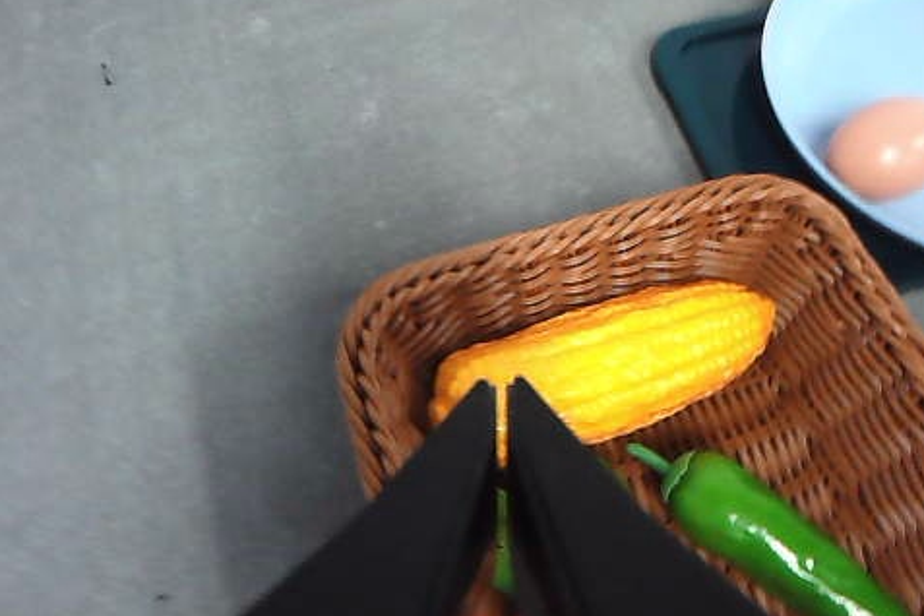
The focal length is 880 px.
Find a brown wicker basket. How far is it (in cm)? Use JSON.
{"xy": [851, 417], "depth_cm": 33.2}
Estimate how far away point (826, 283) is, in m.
0.341
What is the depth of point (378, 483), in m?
0.279
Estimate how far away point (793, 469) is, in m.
0.342
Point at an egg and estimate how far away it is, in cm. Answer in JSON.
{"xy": [895, 146], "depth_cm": 39.2}
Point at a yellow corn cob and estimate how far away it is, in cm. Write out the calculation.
Pixel: (615, 365)
Edges: (585, 308), (626, 433)
Apparent size = √((626 - 585)² + (433 - 308)²) = 132 px
Real size ≈ 4.7 cm
Distance from the camera = focal length × real size / apparent size = 880 × 4.7 / 132 = 31.3 cm
